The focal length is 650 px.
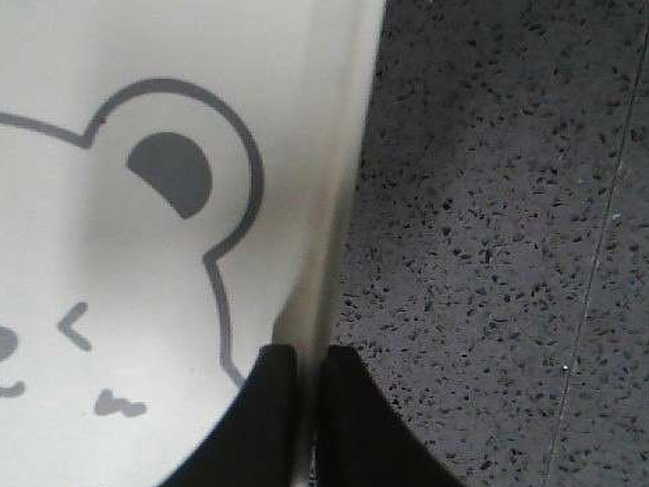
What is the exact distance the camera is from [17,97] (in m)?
0.130

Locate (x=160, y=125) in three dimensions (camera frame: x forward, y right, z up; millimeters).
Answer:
(129, -33, 24)

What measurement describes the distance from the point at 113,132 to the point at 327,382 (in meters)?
0.068

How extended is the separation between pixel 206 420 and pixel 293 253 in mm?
41

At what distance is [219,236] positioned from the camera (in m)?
0.132

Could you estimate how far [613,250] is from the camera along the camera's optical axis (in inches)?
8.37

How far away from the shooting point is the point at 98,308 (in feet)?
0.448

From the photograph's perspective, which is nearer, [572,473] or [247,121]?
[247,121]

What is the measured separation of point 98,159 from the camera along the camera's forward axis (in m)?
0.131

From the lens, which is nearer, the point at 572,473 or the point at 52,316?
the point at 52,316

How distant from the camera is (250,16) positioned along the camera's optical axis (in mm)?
127

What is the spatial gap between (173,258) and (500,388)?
0.439ft

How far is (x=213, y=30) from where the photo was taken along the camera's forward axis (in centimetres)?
12.7

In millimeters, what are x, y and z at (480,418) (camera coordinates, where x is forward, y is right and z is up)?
(222, 53, -59)

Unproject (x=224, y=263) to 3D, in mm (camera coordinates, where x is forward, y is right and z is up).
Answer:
(133, -21, -4)

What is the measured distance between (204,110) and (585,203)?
0.137 meters

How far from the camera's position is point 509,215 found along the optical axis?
8.47 inches

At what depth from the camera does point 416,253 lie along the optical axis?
220mm

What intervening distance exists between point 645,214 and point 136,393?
6.48 inches

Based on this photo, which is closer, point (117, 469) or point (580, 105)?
point (117, 469)

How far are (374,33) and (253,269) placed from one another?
0.170ft
